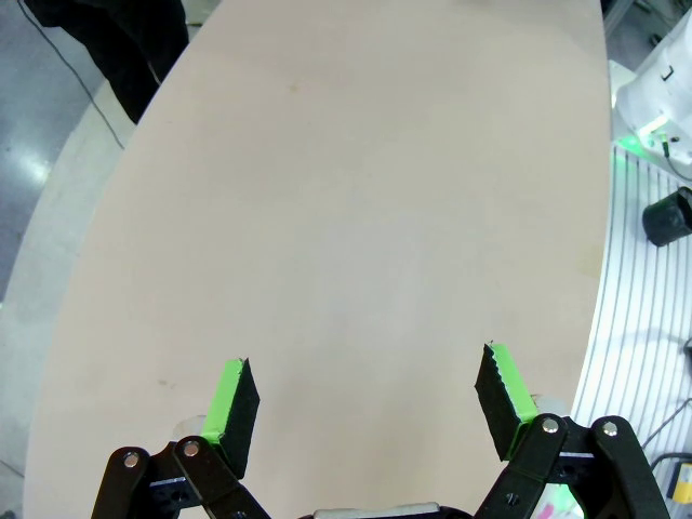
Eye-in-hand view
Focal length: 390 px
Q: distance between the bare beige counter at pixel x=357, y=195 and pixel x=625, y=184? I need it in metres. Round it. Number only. 0.55
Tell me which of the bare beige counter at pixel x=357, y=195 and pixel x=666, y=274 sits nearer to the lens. bare beige counter at pixel x=357, y=195
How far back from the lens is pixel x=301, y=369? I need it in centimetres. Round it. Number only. 38
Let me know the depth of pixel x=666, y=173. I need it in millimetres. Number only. 613
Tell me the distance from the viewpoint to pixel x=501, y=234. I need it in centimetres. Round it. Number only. 41
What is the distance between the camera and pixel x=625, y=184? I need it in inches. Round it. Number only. 23
